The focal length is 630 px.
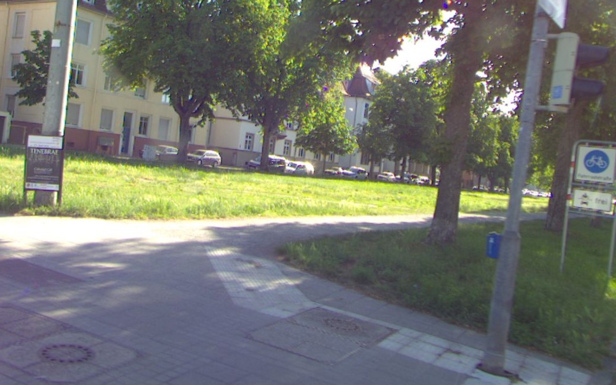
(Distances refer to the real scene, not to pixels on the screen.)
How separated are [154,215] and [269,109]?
119 ft

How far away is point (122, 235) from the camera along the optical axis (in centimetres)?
905

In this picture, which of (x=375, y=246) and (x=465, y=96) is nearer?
(x=375, y=246)

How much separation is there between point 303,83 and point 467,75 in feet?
108

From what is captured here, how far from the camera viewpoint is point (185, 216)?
1205 cm

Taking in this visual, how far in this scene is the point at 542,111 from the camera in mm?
5464

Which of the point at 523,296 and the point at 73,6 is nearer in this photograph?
the point at 523,296

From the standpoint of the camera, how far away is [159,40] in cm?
3784

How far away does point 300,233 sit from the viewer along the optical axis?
12243 mm

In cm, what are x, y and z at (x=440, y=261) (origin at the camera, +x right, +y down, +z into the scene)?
(210, 105, 1055)

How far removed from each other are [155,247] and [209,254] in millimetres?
741

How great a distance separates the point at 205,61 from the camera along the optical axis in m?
37.0

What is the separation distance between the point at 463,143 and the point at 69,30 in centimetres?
731

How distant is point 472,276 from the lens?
9.44 metres

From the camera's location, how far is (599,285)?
1054cm

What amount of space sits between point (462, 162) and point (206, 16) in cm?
2898

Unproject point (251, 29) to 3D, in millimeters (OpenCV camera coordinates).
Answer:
(-3501, -9677, 38053)

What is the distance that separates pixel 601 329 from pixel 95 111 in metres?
49.3

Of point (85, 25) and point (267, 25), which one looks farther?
point (85, 25)

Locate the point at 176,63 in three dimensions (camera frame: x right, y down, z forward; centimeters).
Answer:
(-816, -773, 3820)

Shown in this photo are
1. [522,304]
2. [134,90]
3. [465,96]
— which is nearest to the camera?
[522,304]

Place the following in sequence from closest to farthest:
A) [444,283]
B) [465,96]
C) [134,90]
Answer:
[444,283], [465,96], [134,90]

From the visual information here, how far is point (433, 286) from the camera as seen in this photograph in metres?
7.63
